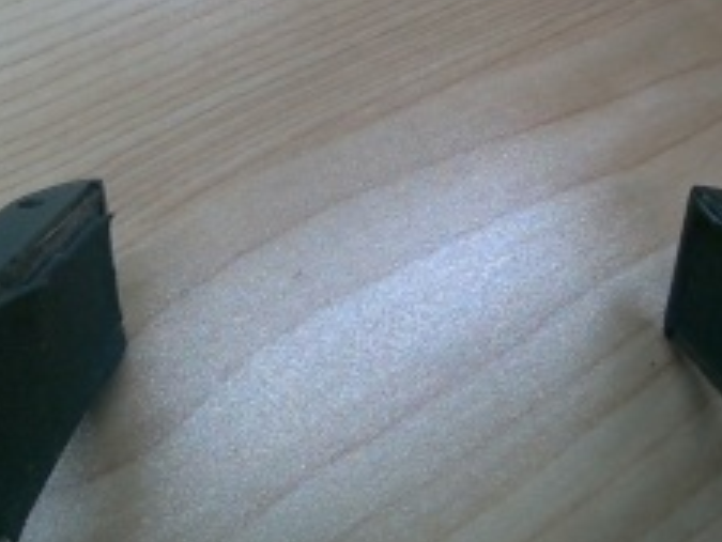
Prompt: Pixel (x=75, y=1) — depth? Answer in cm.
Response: 12.6 cm

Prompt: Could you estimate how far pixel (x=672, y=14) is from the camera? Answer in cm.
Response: 13.3 cm

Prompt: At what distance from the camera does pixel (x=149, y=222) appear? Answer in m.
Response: 0.112 m

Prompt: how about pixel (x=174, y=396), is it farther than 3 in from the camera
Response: Yes

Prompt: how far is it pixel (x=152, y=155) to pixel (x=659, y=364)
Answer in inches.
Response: 3.5 in

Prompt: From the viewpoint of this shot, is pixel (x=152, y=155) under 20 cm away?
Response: Yes

